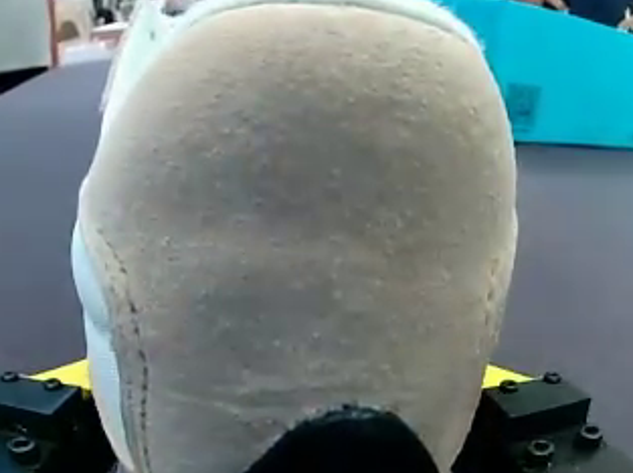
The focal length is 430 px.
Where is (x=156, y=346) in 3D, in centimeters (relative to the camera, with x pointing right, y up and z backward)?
(-2.3, -1.6, -5.7)

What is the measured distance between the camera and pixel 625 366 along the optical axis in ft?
0.473

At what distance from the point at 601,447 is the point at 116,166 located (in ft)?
0.323

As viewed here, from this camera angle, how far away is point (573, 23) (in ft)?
1.081

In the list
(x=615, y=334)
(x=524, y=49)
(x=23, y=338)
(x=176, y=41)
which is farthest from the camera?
(x=524, y=49)

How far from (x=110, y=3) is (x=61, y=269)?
4.787 metres

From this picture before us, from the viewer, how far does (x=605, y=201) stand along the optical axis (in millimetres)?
288

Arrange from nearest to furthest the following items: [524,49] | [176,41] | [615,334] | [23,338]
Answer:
[176,41] < [23,338] < [615,334] < [524,49]

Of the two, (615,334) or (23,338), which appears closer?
(23,338)

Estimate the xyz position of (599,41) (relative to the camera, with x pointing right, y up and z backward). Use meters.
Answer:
(0.306, 0.196, -0.343)

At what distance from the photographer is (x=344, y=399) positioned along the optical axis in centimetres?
5.9

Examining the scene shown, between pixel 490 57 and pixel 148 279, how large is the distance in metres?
0.399

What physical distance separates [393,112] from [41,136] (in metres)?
0.421

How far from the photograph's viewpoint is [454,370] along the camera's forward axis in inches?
2.55

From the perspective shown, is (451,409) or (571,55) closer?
(451,409)

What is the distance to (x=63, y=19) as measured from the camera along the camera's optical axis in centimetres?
340.6

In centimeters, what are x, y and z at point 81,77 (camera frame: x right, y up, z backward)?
(-40.4, 27.0, -61.9)

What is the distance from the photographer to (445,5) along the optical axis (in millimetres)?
417

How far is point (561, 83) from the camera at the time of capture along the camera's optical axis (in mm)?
363

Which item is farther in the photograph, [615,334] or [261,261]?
[615,334]

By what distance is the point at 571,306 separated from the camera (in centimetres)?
18.2

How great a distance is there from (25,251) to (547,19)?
457 mm

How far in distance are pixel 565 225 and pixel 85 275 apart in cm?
27.9
